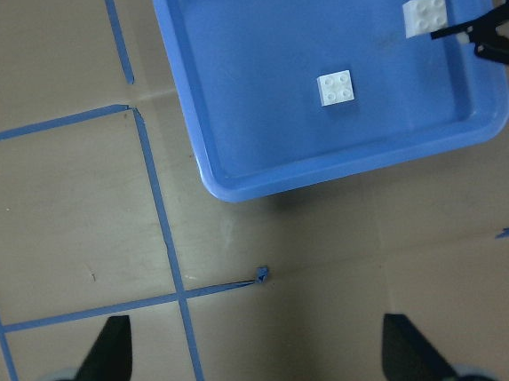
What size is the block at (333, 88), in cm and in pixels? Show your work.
Physical span ≈ 3.5 cm
Opposite edges: (319, 91), (351, 85)
Apparent span = √((351 − 319)² + (91 − 85)²) = 33 px
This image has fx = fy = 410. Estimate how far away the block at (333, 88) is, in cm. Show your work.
Depth = focal length × physical span / apparent span = 410 × 3.5 / 33 = 43.5 cm
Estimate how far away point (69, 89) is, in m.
0.474
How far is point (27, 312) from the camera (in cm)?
51.0
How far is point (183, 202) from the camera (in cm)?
48.8
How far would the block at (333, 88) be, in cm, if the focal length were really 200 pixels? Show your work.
Depth = focal length × physical span / apparent span = 200 × 3.5 / 33 = 21.2 cm
